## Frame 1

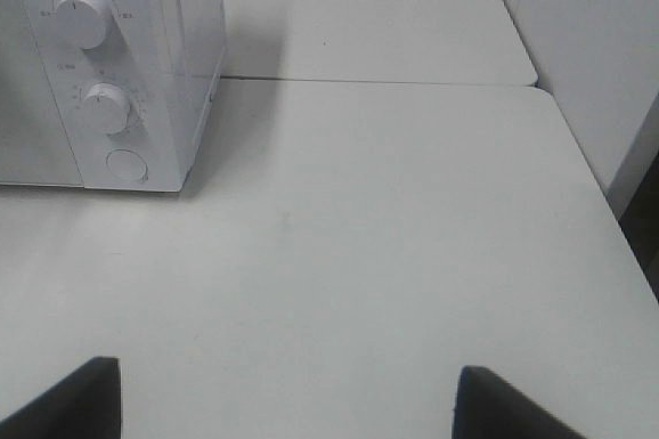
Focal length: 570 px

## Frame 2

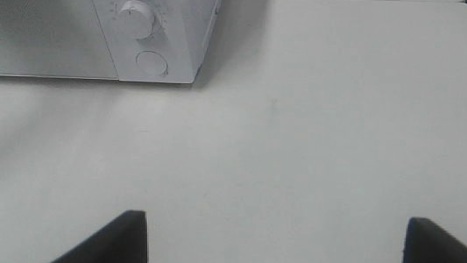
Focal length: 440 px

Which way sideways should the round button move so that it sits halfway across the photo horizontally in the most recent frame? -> right
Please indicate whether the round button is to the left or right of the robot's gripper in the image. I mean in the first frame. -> left
